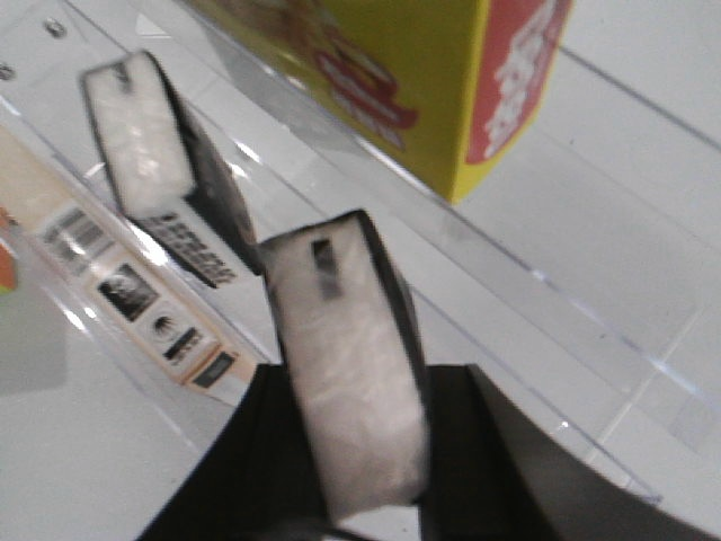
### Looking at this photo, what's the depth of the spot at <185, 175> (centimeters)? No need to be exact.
16 cm

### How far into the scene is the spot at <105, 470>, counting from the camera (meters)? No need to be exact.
0.28 m

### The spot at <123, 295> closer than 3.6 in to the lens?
no

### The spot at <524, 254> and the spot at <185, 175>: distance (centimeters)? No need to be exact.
20 cm

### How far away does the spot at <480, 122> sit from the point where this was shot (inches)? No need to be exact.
5 in

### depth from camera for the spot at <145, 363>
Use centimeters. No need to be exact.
29 cm

